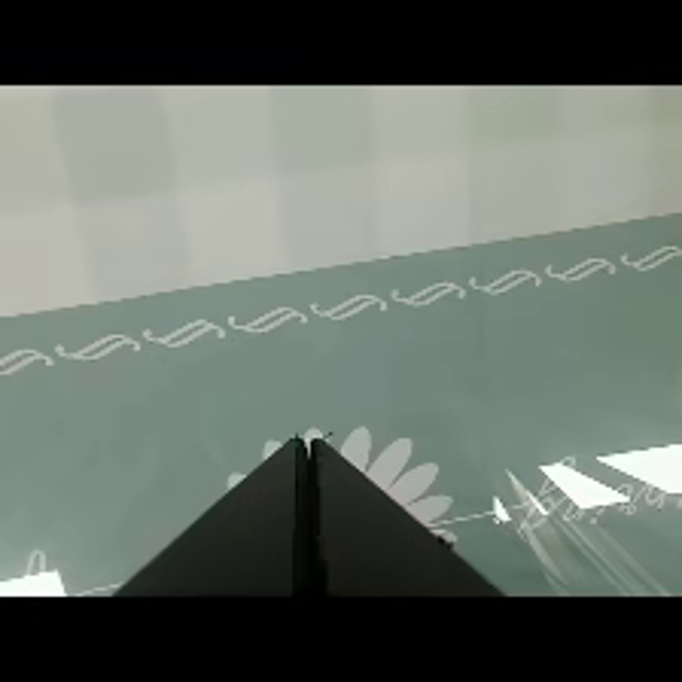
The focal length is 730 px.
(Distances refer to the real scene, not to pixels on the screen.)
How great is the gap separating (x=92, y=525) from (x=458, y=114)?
23.6 cm

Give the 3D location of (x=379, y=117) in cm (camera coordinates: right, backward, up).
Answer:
(2.4, -29.0, 9.4)

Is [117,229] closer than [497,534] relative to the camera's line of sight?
Yes

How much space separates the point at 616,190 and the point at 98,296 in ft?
0.736

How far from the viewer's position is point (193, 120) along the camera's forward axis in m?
0.279

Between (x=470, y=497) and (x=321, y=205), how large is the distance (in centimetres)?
16.0

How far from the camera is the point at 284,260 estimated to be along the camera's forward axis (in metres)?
0.303

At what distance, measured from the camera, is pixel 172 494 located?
0.329m

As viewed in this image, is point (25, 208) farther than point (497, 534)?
No

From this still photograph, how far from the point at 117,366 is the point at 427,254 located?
0.139 meters

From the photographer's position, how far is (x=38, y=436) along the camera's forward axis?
0.309m

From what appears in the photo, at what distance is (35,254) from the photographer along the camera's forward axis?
0.935 feet

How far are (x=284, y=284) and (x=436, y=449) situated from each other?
108 millimetres

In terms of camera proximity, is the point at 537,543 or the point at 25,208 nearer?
the point at 25,208

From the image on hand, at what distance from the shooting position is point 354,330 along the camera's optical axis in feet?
1.044

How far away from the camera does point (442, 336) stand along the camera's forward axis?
32.6cm

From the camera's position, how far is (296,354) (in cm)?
31.7

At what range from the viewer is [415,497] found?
1.152 feet

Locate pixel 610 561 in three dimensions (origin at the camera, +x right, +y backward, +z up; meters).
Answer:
(0.153, -0.383, -0.109)

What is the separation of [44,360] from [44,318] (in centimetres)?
1.8

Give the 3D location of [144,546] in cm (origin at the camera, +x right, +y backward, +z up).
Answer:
(-7.9, -33.5, -8.9)
